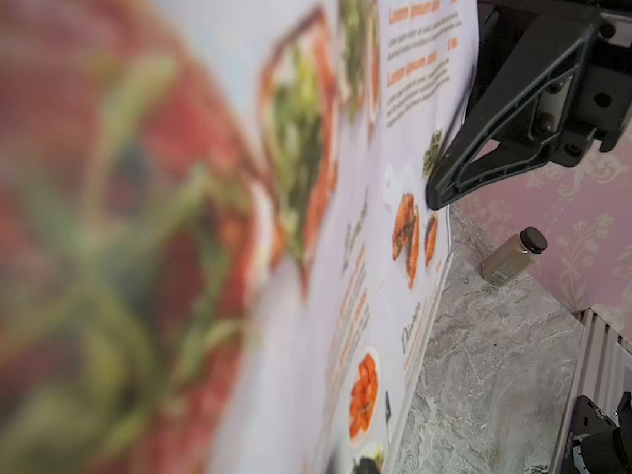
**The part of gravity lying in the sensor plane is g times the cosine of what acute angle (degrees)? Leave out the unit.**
46

